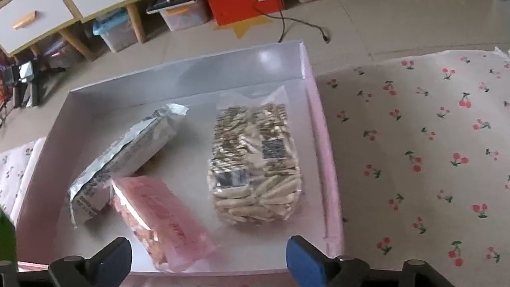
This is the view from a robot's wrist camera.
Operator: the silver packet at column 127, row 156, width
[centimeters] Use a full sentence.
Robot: The width of the silver packet at column 127, row 156 is 3.2 centimeters.
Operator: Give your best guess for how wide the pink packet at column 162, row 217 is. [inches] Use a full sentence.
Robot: The estimated width of the pink packet at column 162, row 217 is 1.6 inches.
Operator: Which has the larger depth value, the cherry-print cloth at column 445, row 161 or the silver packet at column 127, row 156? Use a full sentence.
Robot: Of the cherry-print cloth at column 445, row 161 and the silver packet at column 127, row 156, the more remote from the camera is the silver packet.
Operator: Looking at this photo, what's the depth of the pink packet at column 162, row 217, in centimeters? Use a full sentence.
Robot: The pink packet at column 162, row 217 has a depth from the camera of 21.1 centimeters.
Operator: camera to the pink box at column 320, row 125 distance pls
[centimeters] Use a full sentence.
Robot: The range from the camera to the pink box at column 320, row 125 is 21.7 centimeters.
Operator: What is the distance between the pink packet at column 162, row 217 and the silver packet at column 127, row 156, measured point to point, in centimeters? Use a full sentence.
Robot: The distance of the pink packet at column 162, row 217 from the silver packet at column 127, row 156 is about 7.7 centimeters.
